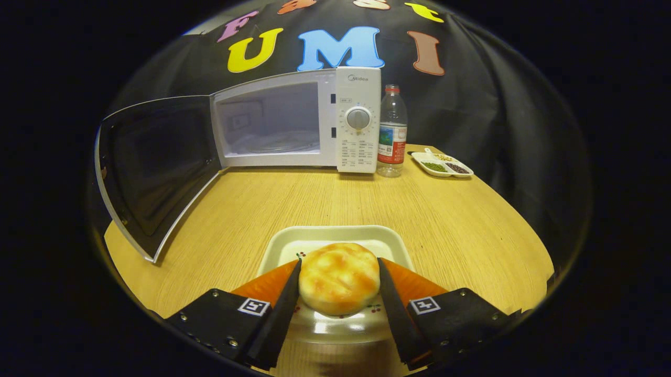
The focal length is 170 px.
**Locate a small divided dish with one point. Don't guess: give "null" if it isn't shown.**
(442, 165)

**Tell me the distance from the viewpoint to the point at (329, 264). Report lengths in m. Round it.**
around 0.12 m

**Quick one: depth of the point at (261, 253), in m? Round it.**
around 0.18 m

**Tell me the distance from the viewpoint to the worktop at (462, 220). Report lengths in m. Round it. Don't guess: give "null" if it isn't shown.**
around 0.23 m

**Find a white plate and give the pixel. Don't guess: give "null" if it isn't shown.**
(336, 238)

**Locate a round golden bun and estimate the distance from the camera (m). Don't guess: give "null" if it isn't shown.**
(339, 277), 0.11 m

